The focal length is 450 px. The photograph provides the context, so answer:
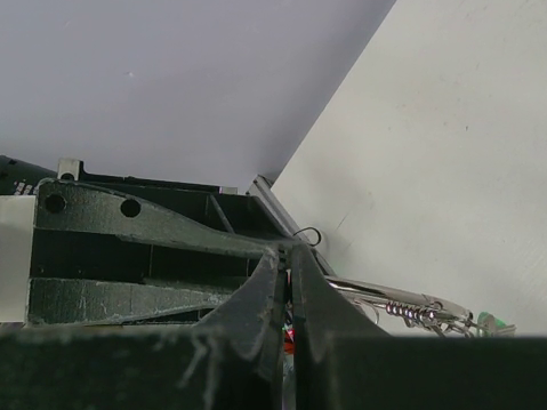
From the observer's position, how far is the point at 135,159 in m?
0.787

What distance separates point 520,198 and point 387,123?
0.812ft

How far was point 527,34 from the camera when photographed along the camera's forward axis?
535mm

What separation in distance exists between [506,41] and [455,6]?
0.126m

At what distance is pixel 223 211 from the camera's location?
0.722 ft

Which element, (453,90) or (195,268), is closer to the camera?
(195,268)

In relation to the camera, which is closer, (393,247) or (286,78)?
(393,247)

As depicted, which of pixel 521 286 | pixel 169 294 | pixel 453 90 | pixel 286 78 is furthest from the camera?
pixel 286 78

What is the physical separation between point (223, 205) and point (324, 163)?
1.808 ft

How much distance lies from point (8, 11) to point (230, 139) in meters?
0.386

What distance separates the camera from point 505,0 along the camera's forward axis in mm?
576

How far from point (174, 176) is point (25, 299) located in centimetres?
64.8

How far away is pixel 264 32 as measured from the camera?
0.756 metres

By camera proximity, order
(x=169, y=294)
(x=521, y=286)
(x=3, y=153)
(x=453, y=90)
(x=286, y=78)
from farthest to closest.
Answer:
1. (x=286, y=78)
2. (x=3, y=153)
3. (x=453, y=90)
4. (x=521, y=286)
5. (x=169, y=294)

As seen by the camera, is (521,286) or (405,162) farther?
(405,162)

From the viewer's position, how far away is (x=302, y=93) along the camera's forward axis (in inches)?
33.24

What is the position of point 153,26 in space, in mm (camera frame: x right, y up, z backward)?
(-184, 274, -686)

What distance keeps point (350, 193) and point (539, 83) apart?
0.967 ft

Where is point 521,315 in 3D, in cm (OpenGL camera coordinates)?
(25.2, -11.3, -43.9)

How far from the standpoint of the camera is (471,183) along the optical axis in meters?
0.531

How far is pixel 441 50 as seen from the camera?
63.7 cm

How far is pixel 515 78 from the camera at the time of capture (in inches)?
20.82

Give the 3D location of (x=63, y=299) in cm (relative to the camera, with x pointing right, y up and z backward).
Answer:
(-8.7, -3.9, -18.8)
